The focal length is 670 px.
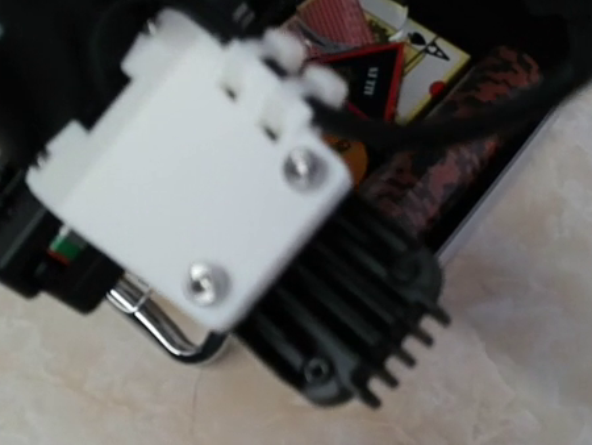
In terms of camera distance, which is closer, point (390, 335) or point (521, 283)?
point (390, 335)

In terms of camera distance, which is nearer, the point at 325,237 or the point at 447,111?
the point at 325,237

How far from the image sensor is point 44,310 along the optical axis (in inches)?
11.94

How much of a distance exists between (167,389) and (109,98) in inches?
6.93

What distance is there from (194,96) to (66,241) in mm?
56

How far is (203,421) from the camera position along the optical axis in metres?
0.28

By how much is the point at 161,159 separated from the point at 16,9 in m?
0.05

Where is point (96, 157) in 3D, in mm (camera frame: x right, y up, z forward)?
(-40, 13, 131)

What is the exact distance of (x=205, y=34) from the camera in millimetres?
130

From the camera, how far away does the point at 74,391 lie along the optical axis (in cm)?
28.6

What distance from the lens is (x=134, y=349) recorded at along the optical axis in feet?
0.97

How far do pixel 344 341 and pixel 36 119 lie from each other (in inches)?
3.60

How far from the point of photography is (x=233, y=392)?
290 mm

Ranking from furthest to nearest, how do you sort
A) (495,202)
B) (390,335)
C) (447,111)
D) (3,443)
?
(495,202) > (447,111) > (3,443) > (390,335)

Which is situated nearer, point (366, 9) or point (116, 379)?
point (116, 379)

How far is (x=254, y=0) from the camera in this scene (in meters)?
0.17

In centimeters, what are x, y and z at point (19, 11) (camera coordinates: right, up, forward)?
(-6.0, 4.6, 13.7)

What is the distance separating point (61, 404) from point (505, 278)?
21.9 cm

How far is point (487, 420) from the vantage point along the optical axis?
0.948ft

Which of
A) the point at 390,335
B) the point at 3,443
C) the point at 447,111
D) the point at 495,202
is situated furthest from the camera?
the point at 495,202

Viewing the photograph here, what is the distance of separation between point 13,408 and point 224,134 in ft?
0.72

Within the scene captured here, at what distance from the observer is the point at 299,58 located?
125 mm

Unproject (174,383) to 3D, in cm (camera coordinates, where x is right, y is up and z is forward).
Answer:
(-5.4, -7.1, 29.1)
